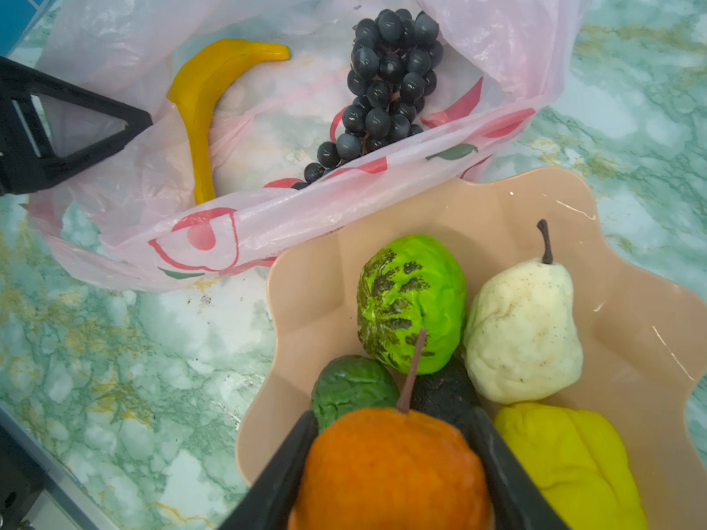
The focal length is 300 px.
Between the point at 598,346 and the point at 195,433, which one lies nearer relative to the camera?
the point at 598,346

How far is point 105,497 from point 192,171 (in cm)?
23.6

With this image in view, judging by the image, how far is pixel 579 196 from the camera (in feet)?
0.53

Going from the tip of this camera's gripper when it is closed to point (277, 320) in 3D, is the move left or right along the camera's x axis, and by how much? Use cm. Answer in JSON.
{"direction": "left", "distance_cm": 5.4}

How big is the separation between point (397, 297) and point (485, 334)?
5.3 centimetres

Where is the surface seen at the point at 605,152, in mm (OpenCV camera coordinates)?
(209, -87, 225)

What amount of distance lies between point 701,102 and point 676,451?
10.40 inches

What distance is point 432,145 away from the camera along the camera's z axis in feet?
0.52

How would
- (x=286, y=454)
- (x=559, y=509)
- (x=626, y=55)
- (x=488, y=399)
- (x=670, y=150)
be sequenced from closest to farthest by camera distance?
(x=286, y=454) → (x=559, y=509) → (x=488, y=399) → (x=670, y=150) → (x=626, y=55)

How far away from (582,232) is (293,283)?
0.585ft

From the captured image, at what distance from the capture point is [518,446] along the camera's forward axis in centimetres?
13.8

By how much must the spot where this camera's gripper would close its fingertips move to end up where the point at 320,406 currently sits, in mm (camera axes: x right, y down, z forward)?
(-26, 21, 65)

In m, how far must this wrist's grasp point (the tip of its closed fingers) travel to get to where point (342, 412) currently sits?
0.06

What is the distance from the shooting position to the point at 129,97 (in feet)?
0.73

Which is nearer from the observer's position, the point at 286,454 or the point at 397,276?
the point at 286,454

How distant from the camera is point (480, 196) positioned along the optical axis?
7.35 inches

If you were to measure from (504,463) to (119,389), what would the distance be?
29.3cm

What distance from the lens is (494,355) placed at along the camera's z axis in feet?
0.49

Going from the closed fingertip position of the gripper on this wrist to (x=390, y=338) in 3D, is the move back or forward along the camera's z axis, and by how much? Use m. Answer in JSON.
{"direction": "forward", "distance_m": 0.056}

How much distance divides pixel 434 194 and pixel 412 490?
0.16m

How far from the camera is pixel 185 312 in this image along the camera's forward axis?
0.854 feet

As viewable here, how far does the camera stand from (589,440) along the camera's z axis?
129mm

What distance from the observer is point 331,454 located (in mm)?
73

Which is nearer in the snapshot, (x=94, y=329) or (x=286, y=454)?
(x=286, y=454)

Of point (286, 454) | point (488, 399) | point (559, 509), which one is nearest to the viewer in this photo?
point (286, 454)

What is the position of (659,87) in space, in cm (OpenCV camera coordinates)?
(26.4, -14.3, 22.7)

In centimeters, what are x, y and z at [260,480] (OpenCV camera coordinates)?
(-2.1, 4.6, 7.1)
